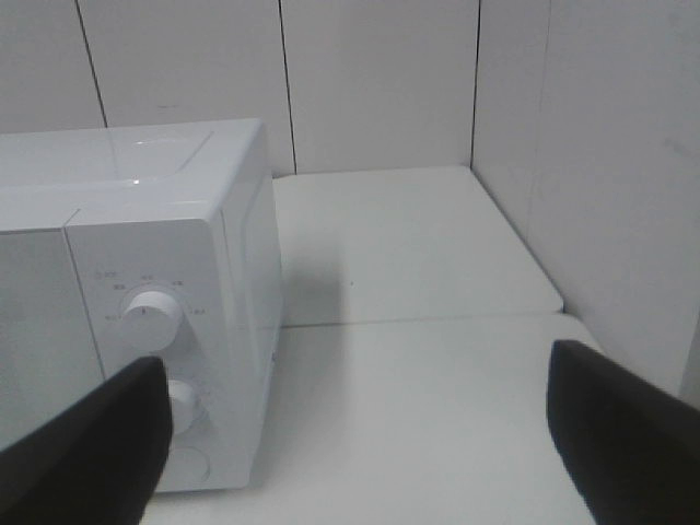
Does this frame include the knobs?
yes
